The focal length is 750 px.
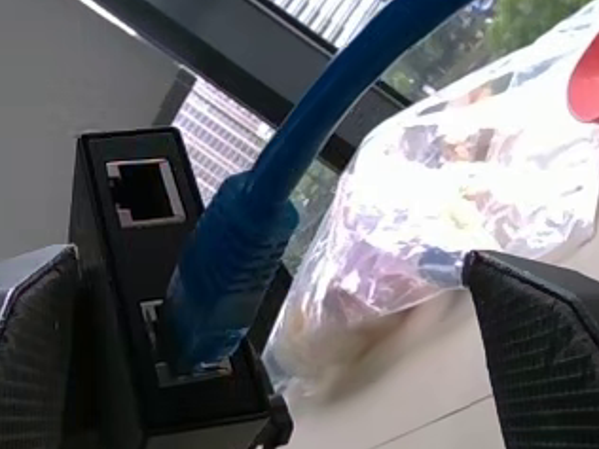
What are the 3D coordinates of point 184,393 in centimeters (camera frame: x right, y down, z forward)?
(-1.5, 2.3, 10.0)

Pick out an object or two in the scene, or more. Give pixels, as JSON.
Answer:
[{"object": "blue Ethernet cable", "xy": [245, 241]}]

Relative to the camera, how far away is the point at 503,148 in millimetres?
558

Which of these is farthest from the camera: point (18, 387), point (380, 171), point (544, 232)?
point (380, 171)

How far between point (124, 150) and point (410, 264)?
0.454m

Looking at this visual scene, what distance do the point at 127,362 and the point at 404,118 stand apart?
0.640 meters

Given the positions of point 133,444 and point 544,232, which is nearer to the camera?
point 133,444

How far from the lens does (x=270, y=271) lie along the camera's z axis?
87 millimetres

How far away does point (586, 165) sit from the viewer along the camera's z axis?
19.02 inches

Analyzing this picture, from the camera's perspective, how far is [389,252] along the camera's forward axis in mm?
579

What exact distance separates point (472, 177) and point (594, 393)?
49.8 centimetres

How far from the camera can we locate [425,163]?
2.039ft

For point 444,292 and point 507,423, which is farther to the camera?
point 444,292

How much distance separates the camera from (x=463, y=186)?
56.1 centimetres

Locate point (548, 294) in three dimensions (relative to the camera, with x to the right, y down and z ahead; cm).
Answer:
(2.7, 0.8, 8.3)

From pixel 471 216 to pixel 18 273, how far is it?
47.2 centimetres

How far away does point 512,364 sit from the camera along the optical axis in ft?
0.299

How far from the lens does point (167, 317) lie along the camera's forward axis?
0.097 meters
